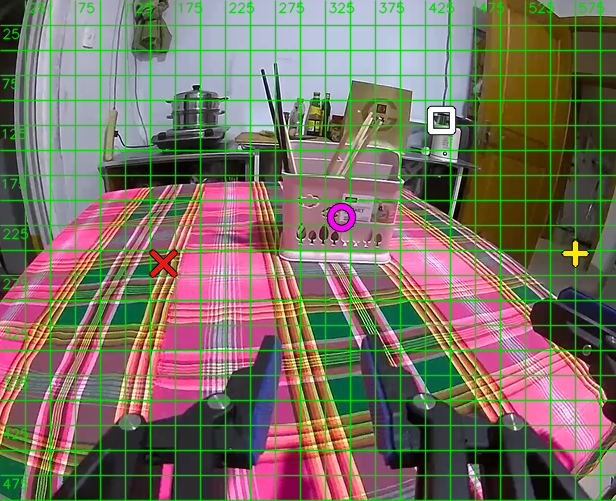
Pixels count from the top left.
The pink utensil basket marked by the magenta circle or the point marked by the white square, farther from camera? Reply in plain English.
It's the point marked by the white square.
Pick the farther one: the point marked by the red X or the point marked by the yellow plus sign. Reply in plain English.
Farther: the point marked by the yellow plus sign
